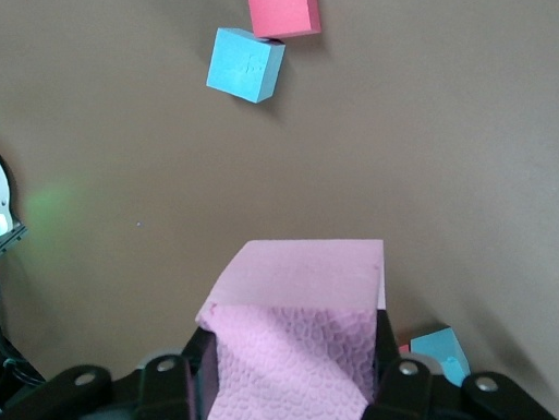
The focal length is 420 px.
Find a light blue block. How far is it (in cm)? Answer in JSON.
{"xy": [245, 63], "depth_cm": 43.6}
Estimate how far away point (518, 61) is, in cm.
44.8
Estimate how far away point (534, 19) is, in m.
0.433
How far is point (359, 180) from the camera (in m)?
0.518
